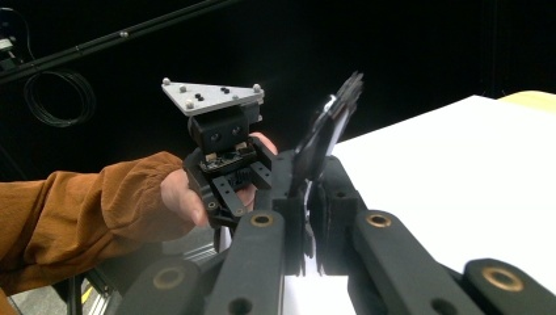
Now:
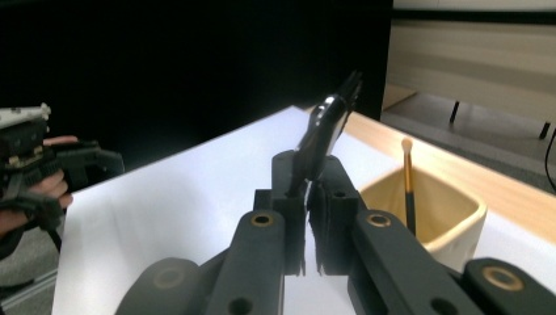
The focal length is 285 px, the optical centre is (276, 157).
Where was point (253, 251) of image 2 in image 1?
on the gripper
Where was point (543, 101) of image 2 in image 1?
out of view
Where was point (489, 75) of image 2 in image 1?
out of view
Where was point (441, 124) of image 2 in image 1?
out of view
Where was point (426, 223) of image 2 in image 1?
out of view
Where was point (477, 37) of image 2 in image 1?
out of view
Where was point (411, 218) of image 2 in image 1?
out of view
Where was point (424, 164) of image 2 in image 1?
out of view
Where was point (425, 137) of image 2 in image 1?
out of view
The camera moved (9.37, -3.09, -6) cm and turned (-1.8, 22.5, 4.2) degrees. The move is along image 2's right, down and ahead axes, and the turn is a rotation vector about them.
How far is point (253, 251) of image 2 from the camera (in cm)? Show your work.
Same point in image 1: it moves with the camera, so can't triangulate
Depth by eye ≈ 6.0 cm
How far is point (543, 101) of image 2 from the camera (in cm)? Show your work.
Same point in image 1: out of view, so can't triangulate
Depth by eye ≈ 111.6 cm
